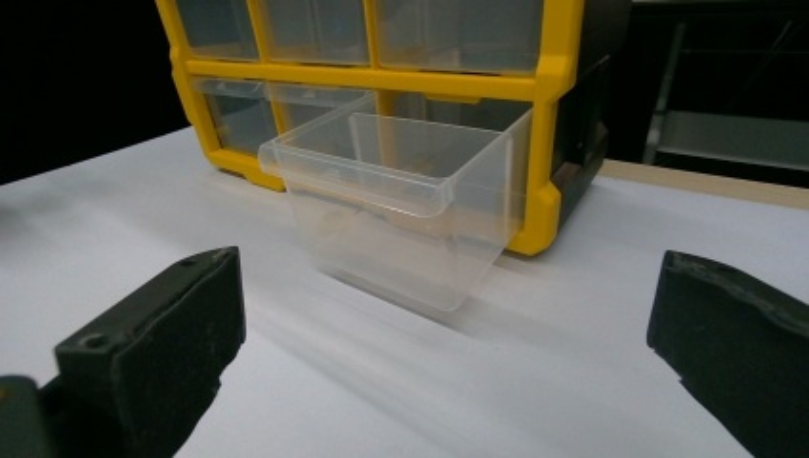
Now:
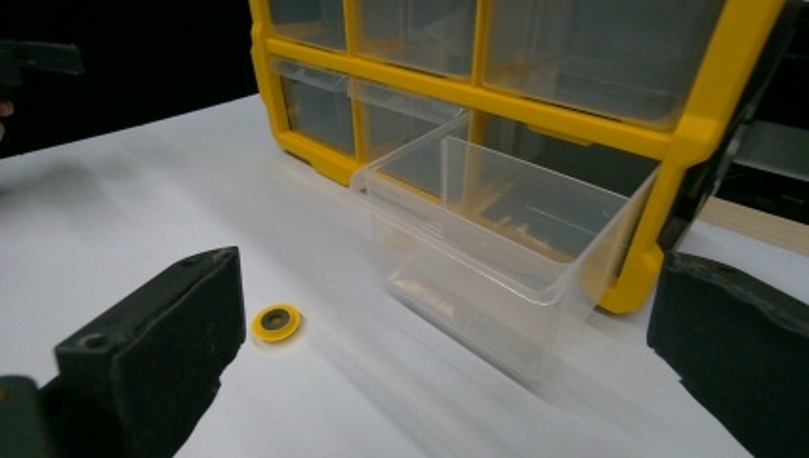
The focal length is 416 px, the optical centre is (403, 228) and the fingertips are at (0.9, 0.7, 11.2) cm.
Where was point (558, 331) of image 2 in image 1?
[458, 263]
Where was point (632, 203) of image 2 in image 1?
[508, 136]
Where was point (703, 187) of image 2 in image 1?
[585, 136]
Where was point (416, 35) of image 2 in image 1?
[327, 41]
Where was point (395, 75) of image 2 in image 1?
[306, 72]
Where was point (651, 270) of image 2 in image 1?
[548, 204]
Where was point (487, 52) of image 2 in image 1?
[380, 37]
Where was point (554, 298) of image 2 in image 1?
[441, 208]
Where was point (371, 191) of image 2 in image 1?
[280, 159]
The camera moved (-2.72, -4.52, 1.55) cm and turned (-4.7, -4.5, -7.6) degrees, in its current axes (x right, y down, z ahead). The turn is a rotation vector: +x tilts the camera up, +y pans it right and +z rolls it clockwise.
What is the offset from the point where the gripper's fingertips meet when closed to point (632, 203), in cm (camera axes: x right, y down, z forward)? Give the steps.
Same point in image 1: (508, 136)
Lens distortion: small
Without the rotation = (508, 136) rotated by (4.7, 4.5, 7.6) degrees = (560, 115)
Disparity in y = 115 - 203 = -88 px
Pixels from centre = 115 - 228 = -113 px
Depth = (focal length · move down - pixels from centre · move ahead) / disparity = (416 · (-4.52) - (-113) · 1.55) / (-88) = (-1880.32 - (-175.15)) / (-88) = -1705.17 / (-88) = 19.4 cm
Right of the camera = (x - centre x) · depth / focal length = (632 - 403) · 19.4 / 416 = 10.7 cm
Down from the camera = (y - centre y) · depth / focal length = (203 - 228) · 19.4 / 416 = -1.2 cm
From the fingertips = (right, down, depth) - fingertips = (10.7, -1.2, 19.4) - (0.9, 0.7, 11.2) = (9.8, -1.9, 8.2) cm
Is that point where the fingertips would close? no
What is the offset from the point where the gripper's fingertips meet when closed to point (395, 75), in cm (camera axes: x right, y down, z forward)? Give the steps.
Same point in image 1: (306, 72)
Lens distortion: small
Without the rotation = (306, 72) rotated by (4.7, 4.5, 7.6) degrees = (361, 25)
Disparity in y = 25 - 75 = -50 px
Pixels from centre = 25 - 228 = -203 px
Depth = (focal length · move down - pixels from centre · move ahead) / disparity = (416 · (-4.52) - (-203) · 1.55) / (-50) = (-1880.32 - (-314.65)) / (-50) = -1565.67 / (-50) = 31.3 cm
Right of the camera = (x - centre x) · depth / focal length = (395 - 403) · 31.3 / 416 = -0.6 cm
Down from the camera = (y - centre y) · depth / focal length = (75 - 228) · 31.3 / 416 = -11.5 cm
From the fingertips = (right, down, depth) - fingertips = (-0.6, -11.5, 31.3) - (0.9, 0.7, 11.2) = (-1.5, -12.2, 20.1) cm
Is that point where the fingertips would close? no
